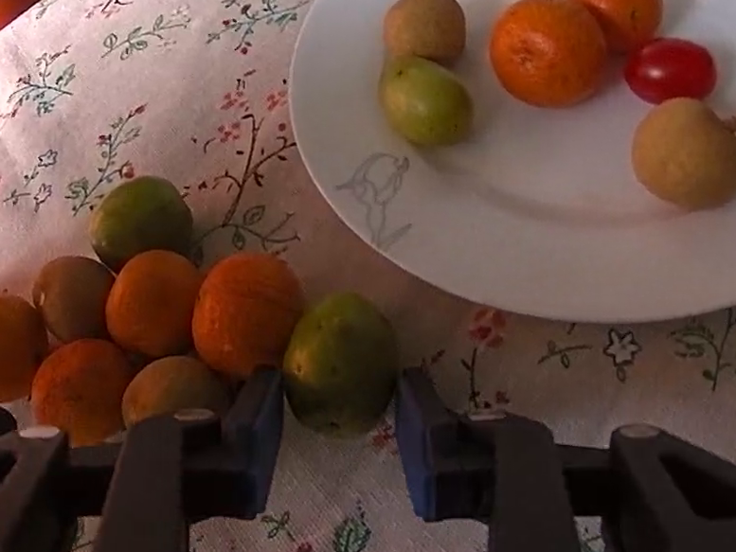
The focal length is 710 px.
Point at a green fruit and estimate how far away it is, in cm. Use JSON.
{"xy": [342, 352], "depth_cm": 15.5}
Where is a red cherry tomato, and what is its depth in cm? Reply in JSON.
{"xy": [663, 70], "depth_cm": 17.5}
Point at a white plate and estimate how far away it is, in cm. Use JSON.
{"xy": [531, 216], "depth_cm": 17.9}
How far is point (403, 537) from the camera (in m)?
0.151
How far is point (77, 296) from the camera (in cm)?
19.7
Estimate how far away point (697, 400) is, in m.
0.145
